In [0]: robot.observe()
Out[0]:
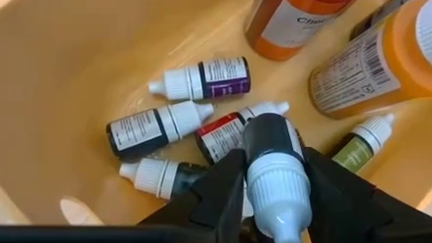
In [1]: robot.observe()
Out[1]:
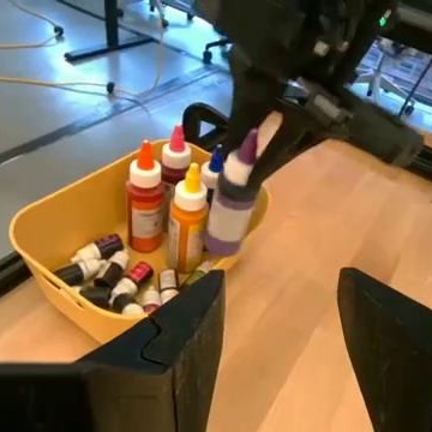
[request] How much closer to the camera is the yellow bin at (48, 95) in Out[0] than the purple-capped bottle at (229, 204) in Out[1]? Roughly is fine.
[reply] 8 in
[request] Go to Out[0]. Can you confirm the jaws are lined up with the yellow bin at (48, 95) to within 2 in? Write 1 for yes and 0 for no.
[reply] 0
